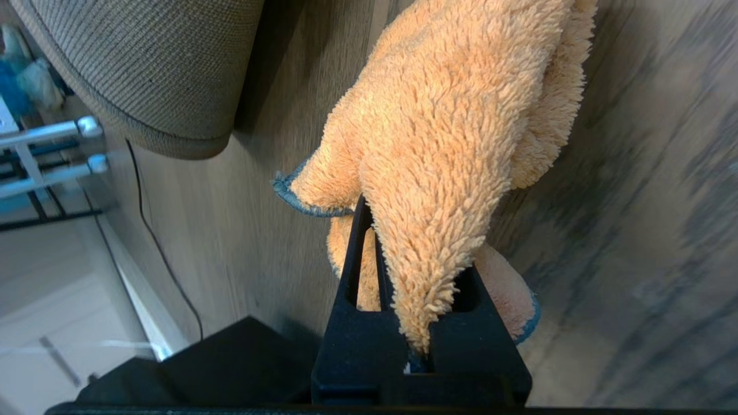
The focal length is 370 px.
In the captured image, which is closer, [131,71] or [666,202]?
[666,202]

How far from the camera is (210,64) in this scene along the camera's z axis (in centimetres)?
24.1

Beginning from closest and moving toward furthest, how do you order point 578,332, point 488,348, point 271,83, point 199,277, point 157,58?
1. point 488,348
2. point 578,332
3. point 157,58
4. point 271,83
5. point 199,277

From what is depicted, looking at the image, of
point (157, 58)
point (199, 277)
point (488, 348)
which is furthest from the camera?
point (199, 277)

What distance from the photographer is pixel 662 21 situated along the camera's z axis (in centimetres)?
11.9

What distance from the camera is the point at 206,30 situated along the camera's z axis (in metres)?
0.221

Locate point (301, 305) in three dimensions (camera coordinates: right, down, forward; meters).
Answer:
(-0.084, 0.112, 0.430)

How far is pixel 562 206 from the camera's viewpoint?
16.7 cm

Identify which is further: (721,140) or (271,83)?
(271,83)

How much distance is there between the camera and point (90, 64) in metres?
0.230

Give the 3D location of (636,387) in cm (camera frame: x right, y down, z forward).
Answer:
(12.5, 8.4, 17.3)

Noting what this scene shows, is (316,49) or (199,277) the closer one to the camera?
(316,49)

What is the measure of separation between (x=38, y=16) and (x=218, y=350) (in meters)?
0.336

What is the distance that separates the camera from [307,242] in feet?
1.181

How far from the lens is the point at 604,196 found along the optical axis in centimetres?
15.2

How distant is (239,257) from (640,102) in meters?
0.498

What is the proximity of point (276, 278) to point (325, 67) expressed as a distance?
0.288 metres

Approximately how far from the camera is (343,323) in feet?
0.262

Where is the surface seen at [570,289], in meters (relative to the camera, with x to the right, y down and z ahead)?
(0.097, 0.039, 0.179)

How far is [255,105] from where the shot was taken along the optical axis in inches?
13.10

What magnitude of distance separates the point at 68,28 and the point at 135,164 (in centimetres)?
65.8

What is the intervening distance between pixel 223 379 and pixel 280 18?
33.7 centimetres

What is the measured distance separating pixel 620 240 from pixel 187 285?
3.008ft
